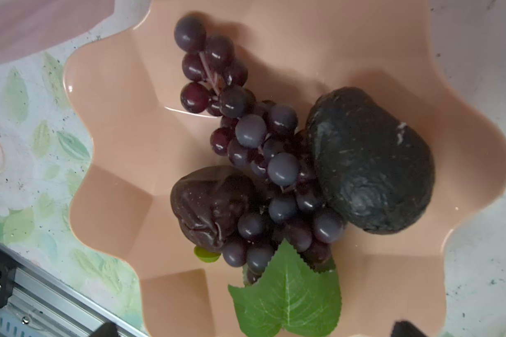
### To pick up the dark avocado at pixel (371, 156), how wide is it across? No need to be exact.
7 cm

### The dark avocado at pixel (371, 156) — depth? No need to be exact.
13 cm

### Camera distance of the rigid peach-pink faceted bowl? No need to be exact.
15 cm

